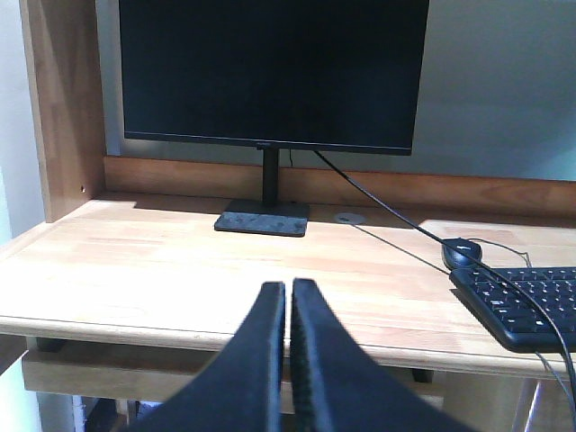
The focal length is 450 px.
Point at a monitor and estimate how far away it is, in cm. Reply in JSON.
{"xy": [271, 73], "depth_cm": 80.0}
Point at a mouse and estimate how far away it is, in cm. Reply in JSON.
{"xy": [461, 253], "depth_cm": 68.0}
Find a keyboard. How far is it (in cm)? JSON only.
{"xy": [528, 309], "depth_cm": 55.7}
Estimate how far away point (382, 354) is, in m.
0.512
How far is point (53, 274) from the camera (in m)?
0.637
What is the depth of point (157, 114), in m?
0.830
